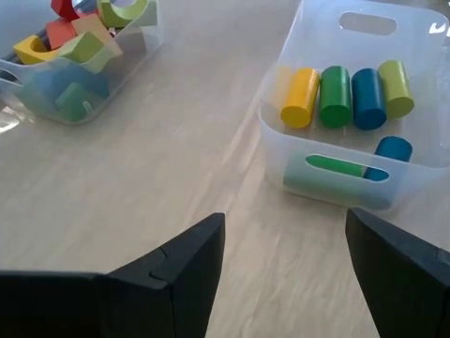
How much jaw opening does the yellow cylinder at (299,104) require?
about 2.7 cm
I want to know how far the blue cylinder at (367,83) is from the camera.
about 29.9 cm
For the green cylinder at (335,83), is its width over 7 cm?
no
How wide must the gripper open to fit around the blue cylinder at (367,83)?
about 2.7 cm
how far is the blue cylinder at (367,83) from the yellow cylinder at (299,104) in real life
about 7.5 cm
